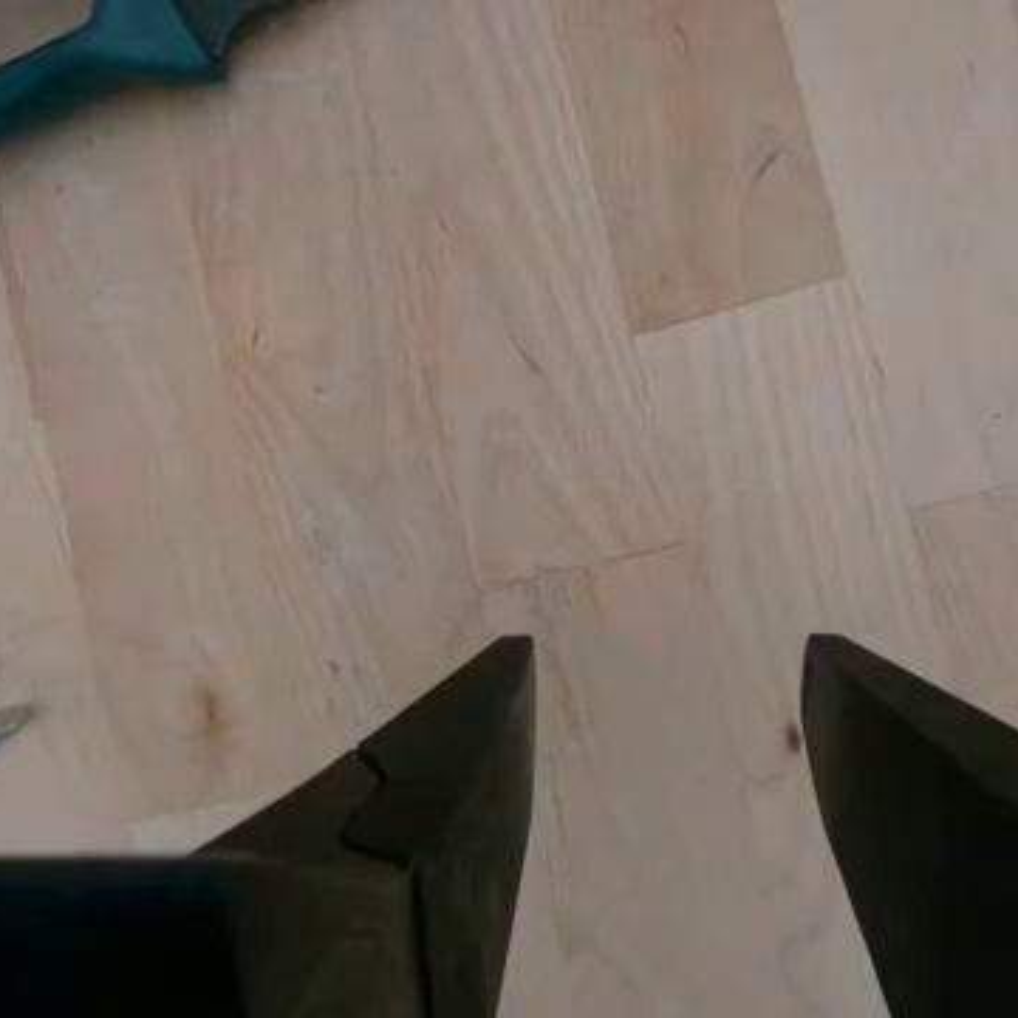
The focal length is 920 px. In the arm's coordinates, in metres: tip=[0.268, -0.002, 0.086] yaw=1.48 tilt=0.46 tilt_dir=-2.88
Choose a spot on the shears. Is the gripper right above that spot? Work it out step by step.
Shears: pixel (35, 69)
Spot straight below the gripper: (695, 632)
Gap right in the picture ~ -0.151 m
Gap up in the picture ~ 0.130 m
Picture right, in the arm's axes = (cos(yaw), sin(yaw)) = (cos(1.48), sin(1.48)) = (0.091, 0.996)
Picture up, in the arm's axes = (-sin(yaw), cos(yaw)) = (-0.996, 0.091)
Move = gap right * picture right + gap up * picture up = -0.151 * (0.091, 0.996) + 0.130 * (-0.996, 0.091) = (-0.143, -0.139) m
New position = tip + move = (0.268, -0.002) + (-0.143, -0.139) = (0.125, -0.141) m
Length of the move = sqrt((-0.143)**2 + (-0.139)**2) = 0.199 m
Lined up (within 0.02 m)? 0.199 >= 0.02, so no
